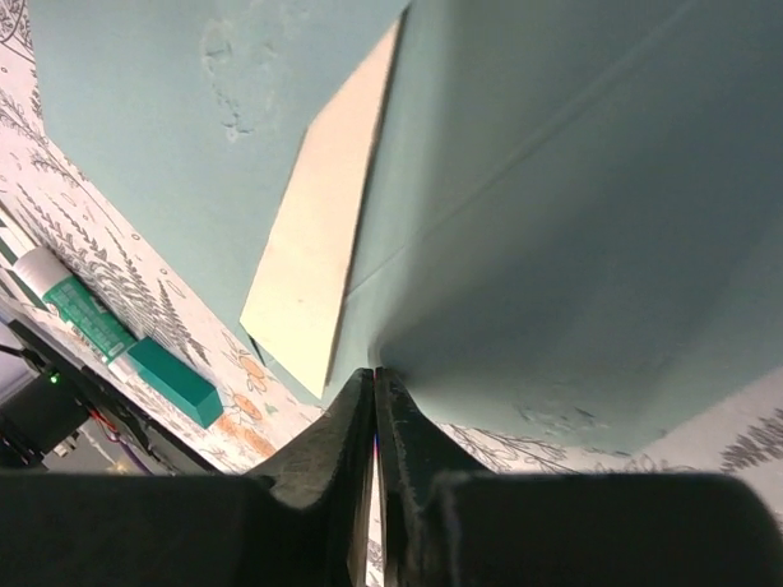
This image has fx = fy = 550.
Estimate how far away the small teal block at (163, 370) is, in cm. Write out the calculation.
Real span ≈ 5.4 cm
Endpoints: (133, 347), (219, 415)
Apparent span = √((219 - 133)² + (415 - 347)²) = 110 px
Depth = focal length × real span / apparent span = 550 × 5.4 / 110 = 27.0 cm
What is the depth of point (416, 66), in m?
0.08
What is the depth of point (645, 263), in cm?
8.0
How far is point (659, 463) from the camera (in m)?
0.11
